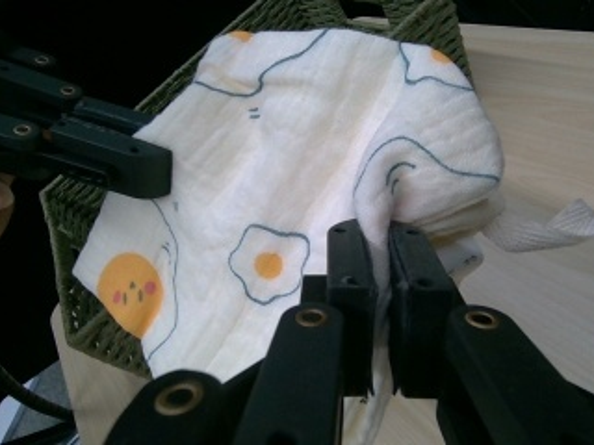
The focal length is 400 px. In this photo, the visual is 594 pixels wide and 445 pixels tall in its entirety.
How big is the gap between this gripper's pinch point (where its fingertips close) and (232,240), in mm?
48

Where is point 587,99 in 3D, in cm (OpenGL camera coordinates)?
(24.8, 10.6, -32.2)

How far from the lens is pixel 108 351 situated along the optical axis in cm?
28.9

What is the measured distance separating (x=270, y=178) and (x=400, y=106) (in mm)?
49

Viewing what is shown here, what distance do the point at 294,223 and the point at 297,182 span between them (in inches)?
0.49

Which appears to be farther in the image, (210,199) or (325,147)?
(210,199)

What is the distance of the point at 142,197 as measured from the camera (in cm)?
16.3

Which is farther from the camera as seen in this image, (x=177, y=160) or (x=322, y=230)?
(x=177, y=160)

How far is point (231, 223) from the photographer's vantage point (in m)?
0.138

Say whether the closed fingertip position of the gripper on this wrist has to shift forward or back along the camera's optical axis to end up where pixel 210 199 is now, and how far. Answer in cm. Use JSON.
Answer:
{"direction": "forward", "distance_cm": 3.9}

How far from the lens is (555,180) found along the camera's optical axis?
29.6 centimetres

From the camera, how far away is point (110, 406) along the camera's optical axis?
39.8cm

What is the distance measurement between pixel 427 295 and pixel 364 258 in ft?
0.056

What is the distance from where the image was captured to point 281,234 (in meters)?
0.125

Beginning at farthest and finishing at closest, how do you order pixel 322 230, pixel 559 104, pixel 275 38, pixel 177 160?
pixel 559 104, pixel 177 160, pixel 275 38, pixel 322 230

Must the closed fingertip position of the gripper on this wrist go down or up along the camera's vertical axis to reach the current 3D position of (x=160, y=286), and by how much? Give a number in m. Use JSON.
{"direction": "down", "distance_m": 0.019}

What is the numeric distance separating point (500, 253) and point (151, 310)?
24.0 cm

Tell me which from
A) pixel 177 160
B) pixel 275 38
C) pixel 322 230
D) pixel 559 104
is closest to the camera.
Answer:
pixel 322 230

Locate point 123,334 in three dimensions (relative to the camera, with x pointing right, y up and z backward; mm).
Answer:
(-121, -79, -293)

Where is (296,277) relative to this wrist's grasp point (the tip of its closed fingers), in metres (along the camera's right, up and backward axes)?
(-0.019, -0.009, -0.006)

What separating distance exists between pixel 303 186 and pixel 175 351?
7.4 cm

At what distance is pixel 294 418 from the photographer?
4.6 cm

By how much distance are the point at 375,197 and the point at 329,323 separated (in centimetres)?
3.9

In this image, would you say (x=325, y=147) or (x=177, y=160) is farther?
(x=177, y=160)

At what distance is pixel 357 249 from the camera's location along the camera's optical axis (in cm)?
8.8

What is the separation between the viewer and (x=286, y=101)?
131 mm

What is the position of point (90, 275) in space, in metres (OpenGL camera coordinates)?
(-0.095, -0.024, -0.194)
